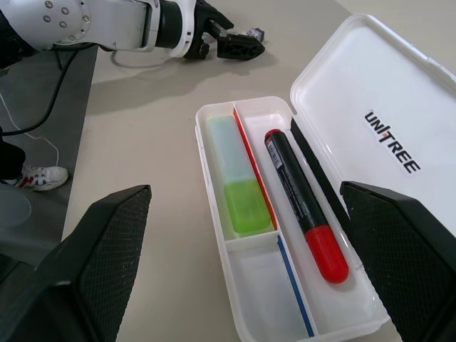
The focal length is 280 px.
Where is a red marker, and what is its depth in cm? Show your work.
Pixel: (304, 202)
Endpoints: (270, 130), (340, 282)
Size in pixels = √((340 - 270)² + (282 - 130)²) = 167 px
True size ≈ 12.9 cm
Distance = focal length · true size / size in pixels = 280 · 12.9 / 167 = 21.6 cm
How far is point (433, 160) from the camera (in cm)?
15.9
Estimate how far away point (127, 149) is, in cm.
26.7
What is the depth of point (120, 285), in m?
0.07
